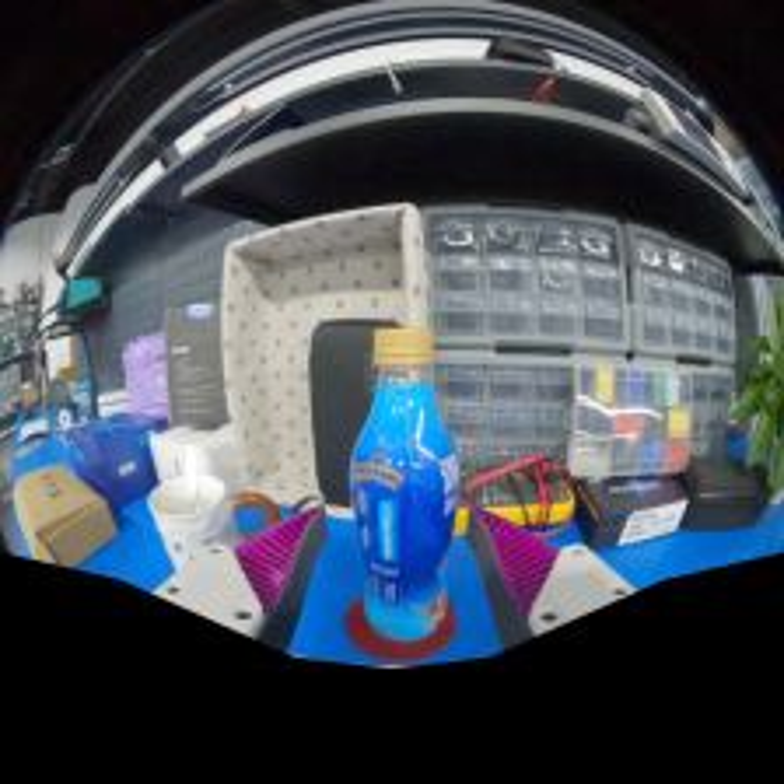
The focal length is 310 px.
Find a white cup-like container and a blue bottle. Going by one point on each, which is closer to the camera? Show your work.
White cup-like container: at (187, 526), depth ≈ 18.0 cm
Blue bottle: at (404, 463), depth ≈ 14.1 cm
Depths: 14.1 < 18.0
Closer: blue bottle
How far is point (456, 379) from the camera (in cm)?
38.1
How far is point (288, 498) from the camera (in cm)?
37.5
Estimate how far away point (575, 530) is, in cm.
27.9
